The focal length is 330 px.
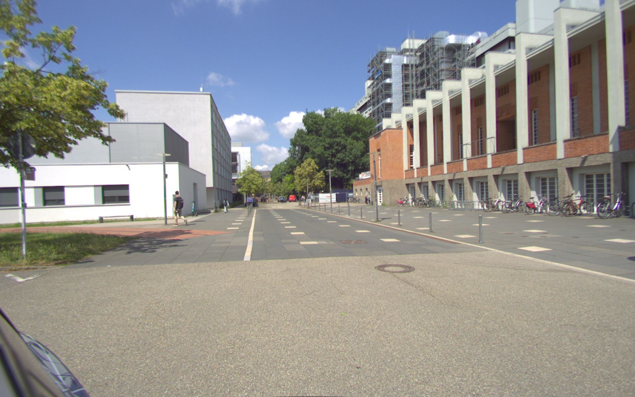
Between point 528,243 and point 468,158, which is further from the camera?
point 468,158

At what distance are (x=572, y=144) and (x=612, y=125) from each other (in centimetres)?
270

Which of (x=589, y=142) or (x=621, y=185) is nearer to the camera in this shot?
(x=621, y=185)

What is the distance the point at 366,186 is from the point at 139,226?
40472mm

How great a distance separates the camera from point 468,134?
27.5m

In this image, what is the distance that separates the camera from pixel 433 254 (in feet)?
28.0

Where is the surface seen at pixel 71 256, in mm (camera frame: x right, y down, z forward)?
(-6290, 1491, 8604)

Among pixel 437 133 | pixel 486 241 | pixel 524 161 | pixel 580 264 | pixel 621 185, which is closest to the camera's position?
pixel 580 264

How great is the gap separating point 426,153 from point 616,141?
75.4 ft

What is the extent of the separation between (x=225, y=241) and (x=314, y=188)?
3792 cm

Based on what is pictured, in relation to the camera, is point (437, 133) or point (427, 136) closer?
point (427, 136)

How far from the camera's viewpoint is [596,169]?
17.5 m

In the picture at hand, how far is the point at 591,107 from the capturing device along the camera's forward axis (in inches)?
778

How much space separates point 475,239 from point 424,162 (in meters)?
30.3

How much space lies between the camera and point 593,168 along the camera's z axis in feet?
58.2

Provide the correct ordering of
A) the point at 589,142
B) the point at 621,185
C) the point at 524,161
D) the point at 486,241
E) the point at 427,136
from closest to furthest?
the point at 486,241 → the point at 621,185 → the point at 589,142 → the point at 524,161 → the point at 427,136

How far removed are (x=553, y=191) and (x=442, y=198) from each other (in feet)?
37.4

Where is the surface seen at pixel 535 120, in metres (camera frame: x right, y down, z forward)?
(16.45, -5.50, 24.33)

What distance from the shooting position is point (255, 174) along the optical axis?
48.2m

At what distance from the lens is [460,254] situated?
330 inches

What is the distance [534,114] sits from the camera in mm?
24046

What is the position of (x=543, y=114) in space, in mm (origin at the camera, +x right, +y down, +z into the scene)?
(16061, -5587, 22927)

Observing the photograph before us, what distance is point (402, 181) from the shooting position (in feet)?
129
